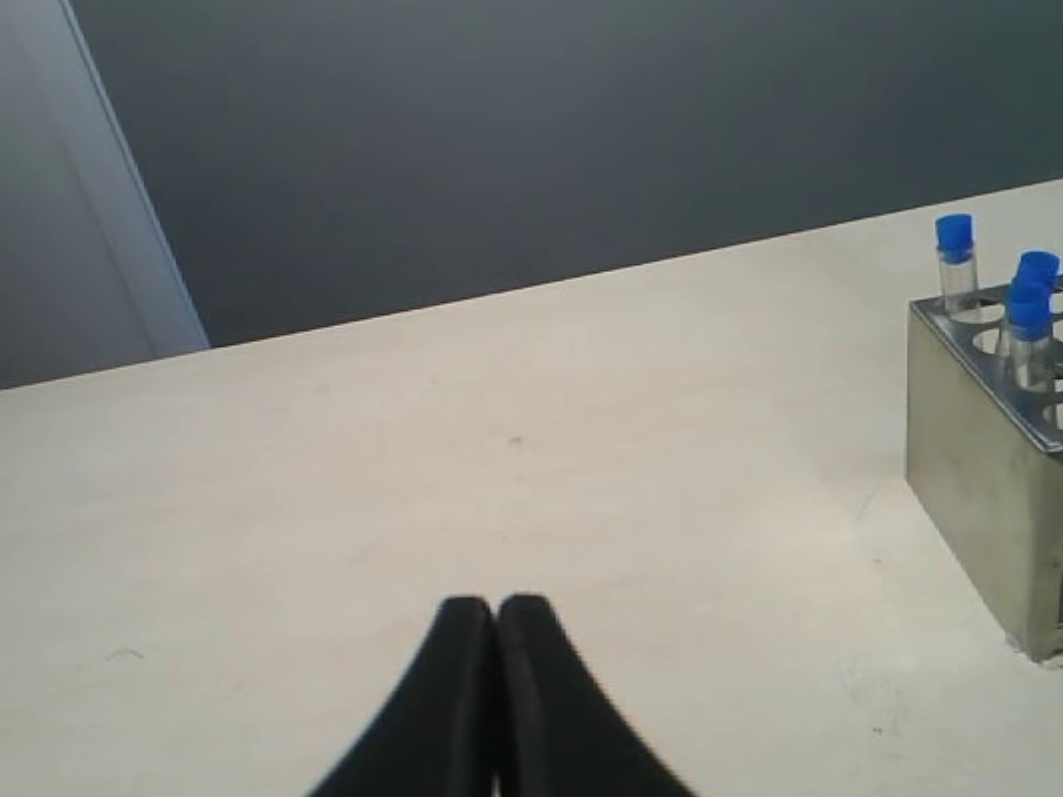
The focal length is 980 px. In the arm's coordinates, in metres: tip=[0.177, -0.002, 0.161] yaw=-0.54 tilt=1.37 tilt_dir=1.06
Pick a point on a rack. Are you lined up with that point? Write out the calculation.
Rack: pixel (976, 476)
Spot straight below the gripper: below the picture
Error right in the picture ≈ 0.156 m
Error up in the picture ≈ 0.211 m
Picture right, in the arm's axes = (cos(yaw), sin(yaw)) = (cos(-0.54), sin(-0.54)) = (0.858, -0.514)
Picture up, in the arm's axes = (-sin(yaw), cos(yaw)) = (0.514, 0.858)
Move = error right · picture right + error up · picture up = 0.156 · (0.858, -0.514) + 0.211 · (0.514, 0.858) = (0.242, 0.101) m
Goal = tip + move = (0.177, -0.002) + (0.242, 0.101) = (0.419, 0.099) m
Distance to move = √(0.242² + 0.101²) = 0.262 m
Lined up (within 0.02 m)? 0.262 ≥ 0.02, so no
